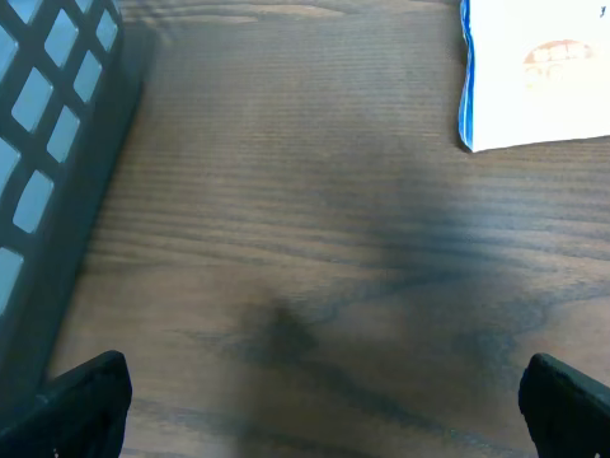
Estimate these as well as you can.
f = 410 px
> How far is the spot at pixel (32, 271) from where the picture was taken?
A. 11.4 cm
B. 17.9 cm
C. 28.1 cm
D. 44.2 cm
B. 17.9 cm
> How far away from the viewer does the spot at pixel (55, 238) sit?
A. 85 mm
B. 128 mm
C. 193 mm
C. 193 mm
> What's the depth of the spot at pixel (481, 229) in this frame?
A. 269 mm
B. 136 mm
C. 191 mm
C. 191 mm
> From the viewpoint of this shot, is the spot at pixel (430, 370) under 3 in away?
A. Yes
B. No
B. No
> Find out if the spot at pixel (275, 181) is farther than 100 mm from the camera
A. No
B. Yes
B. Yes
